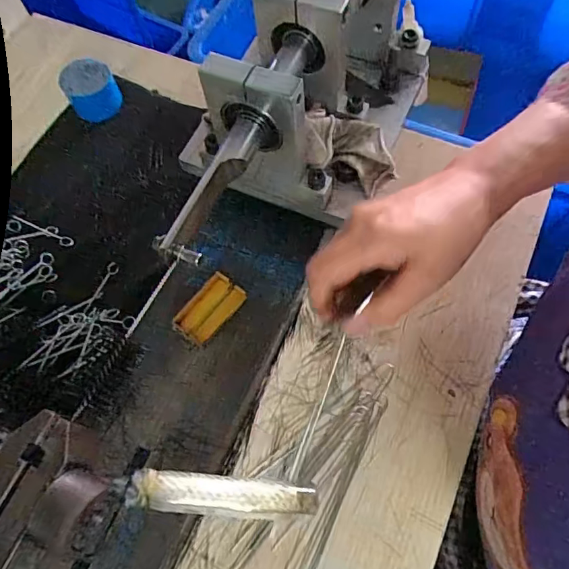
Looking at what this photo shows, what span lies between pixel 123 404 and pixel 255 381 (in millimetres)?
95

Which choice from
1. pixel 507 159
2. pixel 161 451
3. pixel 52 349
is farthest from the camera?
pixel 52 349

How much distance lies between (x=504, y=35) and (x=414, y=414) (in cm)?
71.1

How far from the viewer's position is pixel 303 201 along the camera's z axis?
13.80 inches

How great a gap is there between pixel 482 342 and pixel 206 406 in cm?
22.2

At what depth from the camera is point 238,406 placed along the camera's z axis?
350 mm

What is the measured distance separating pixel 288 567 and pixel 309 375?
0.135 meters

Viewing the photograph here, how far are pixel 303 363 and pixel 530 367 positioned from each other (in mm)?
174

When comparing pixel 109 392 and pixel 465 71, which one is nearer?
pixel 109 392

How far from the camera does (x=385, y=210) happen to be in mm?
280

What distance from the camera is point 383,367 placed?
385 millimetres

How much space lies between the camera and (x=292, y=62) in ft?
1.085

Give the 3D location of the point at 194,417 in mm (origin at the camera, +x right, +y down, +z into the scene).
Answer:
(-63, 94, 341)

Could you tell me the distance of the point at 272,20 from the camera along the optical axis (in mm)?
309

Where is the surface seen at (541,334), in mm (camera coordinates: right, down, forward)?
(142, 27, 269)

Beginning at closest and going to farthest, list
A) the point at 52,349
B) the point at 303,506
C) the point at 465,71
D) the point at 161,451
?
1. the point at 303,506
2. the point at 161,451
3. the point at 52,349
4. the point at 465,71

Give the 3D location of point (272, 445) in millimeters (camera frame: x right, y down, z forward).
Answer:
(-9, 123, 369)

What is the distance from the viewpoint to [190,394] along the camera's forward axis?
13.65 inches

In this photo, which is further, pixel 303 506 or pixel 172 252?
pixel 172 252

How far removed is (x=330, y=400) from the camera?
14.90 inches

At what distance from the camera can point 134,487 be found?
0.224m

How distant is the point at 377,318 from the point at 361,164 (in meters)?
0.122

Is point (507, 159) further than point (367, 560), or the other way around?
point (367, 560)
